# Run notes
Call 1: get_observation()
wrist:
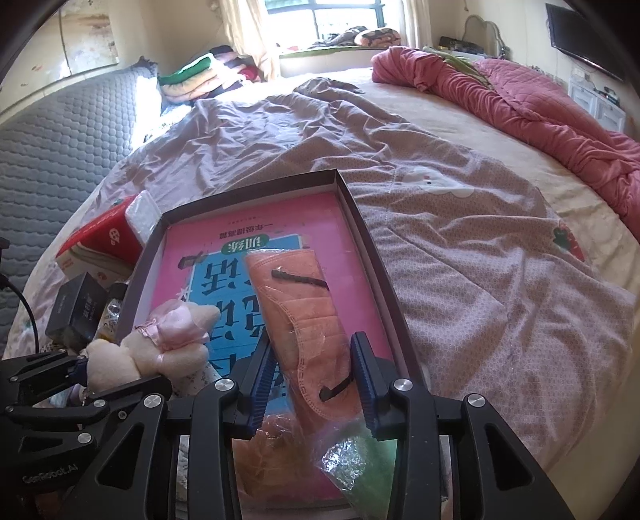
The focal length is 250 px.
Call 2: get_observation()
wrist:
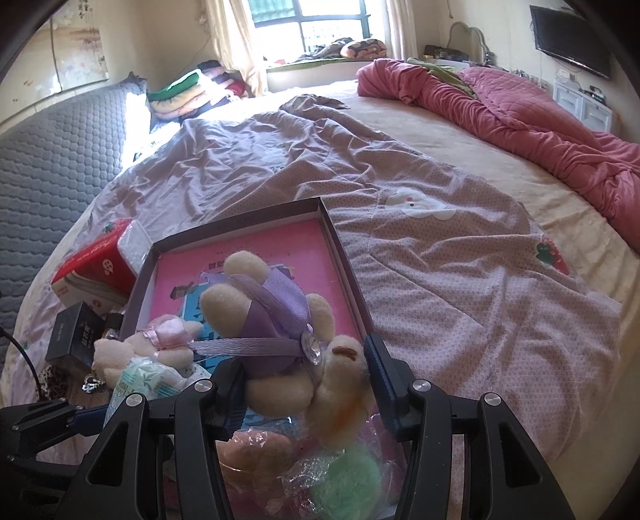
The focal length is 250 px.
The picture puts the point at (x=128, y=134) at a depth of 94.8 centimetres.
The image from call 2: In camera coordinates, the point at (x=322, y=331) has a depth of 11.1 centimetres.
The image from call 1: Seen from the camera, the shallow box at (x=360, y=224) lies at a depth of 20.6 centimetres.
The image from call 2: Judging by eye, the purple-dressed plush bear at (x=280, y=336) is 9.1 centimetres from the camera.
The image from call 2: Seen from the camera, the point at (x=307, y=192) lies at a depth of 33.0 centimetres.
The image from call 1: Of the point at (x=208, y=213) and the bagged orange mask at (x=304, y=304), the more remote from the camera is the point at (x=208, y=213).
